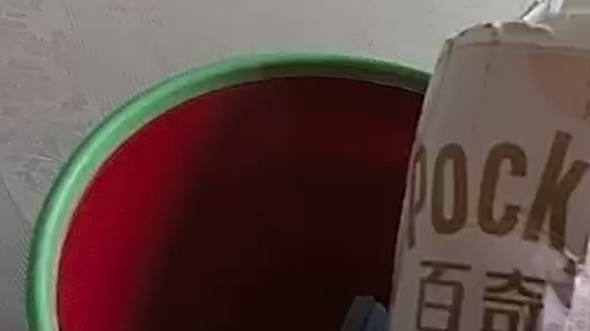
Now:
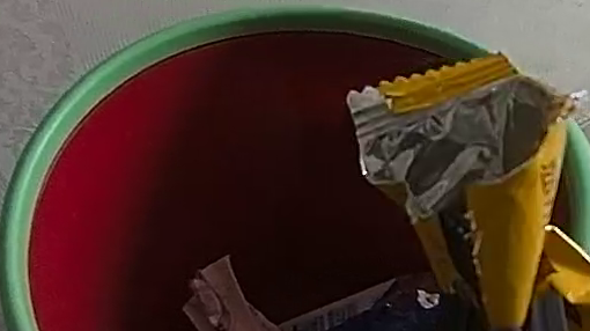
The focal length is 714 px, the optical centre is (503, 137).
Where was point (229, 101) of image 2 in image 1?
[244, 141]
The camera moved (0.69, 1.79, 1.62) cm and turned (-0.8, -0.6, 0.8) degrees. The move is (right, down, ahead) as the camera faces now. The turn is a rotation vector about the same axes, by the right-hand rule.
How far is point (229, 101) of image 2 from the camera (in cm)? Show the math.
Same point in image 1: (244, 141)
Lens distortion: too large to triangulate
Depth ≈ 35.4 cm
